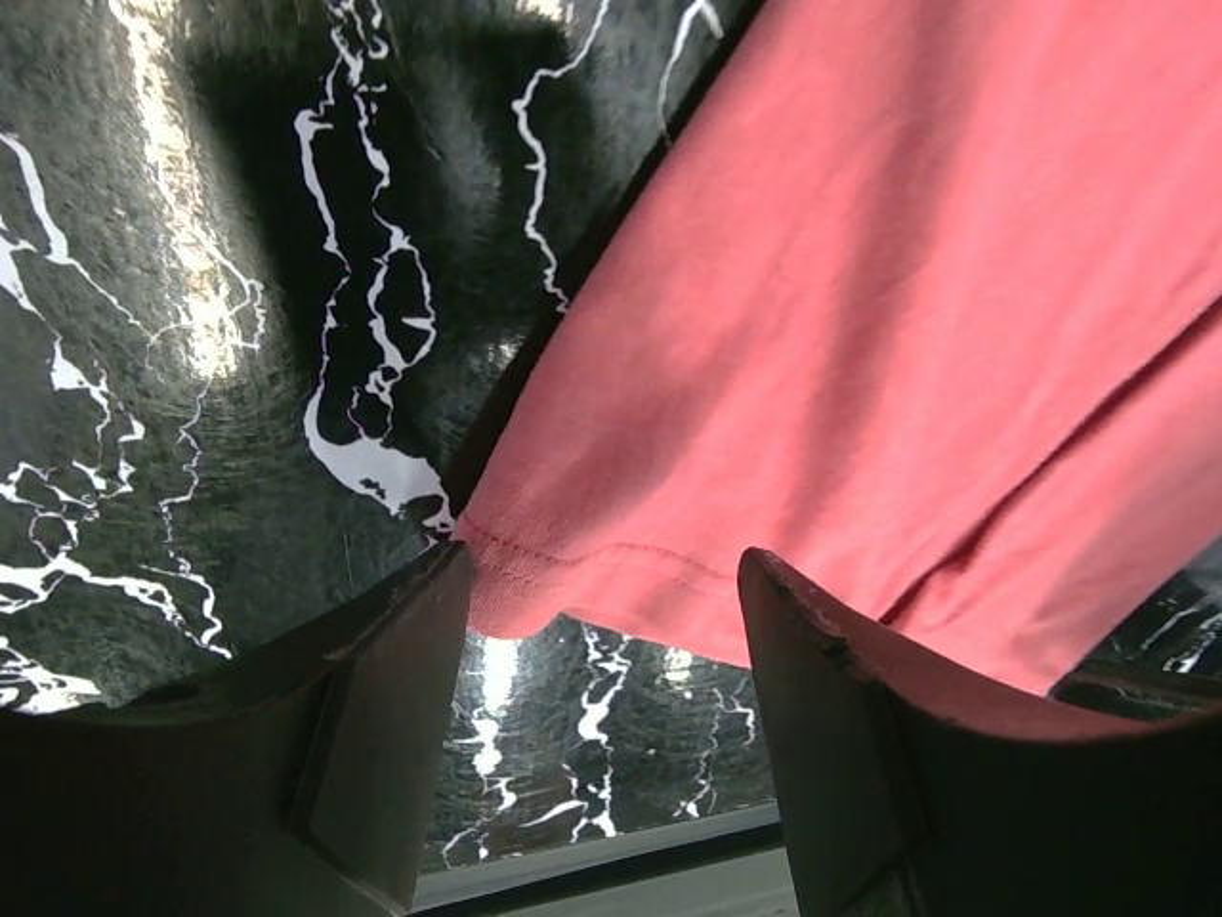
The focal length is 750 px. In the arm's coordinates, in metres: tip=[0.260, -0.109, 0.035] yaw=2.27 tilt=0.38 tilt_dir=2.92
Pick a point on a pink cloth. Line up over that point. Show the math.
Pink cloth: pixel (892, 339)
Spot straight below the gripper: (579, 503)
Gap right in the picture ≈ 0.069 m
Gap up in the picture ≈ 0.032 m
Picture right, in the arm's axes = (cos(yaw), sin(yaw)) = (cos(2.27), sin(2.27)) = (-0.644, 0.765)
Picture up, in the arm's axes = (-sin(yaw), cos(yaw)) = (-0.765, -0.644)
Move = gap right × picture right + gap up × picture up = 0.069 × (-0.644, 0.765) + 0.032 × (-0.765, -0.644) = (-0.069, 0.032) m
New position = tip + move = (0.260, -0.109) + (-0.069, 0.032) = (0.191, -0.077) m
Distance to move = √((-0.069)² + 0.032²) = 0.076 m
Lined up before moving (within 0.02 m)? 0.076 ≥ 0.02, so no
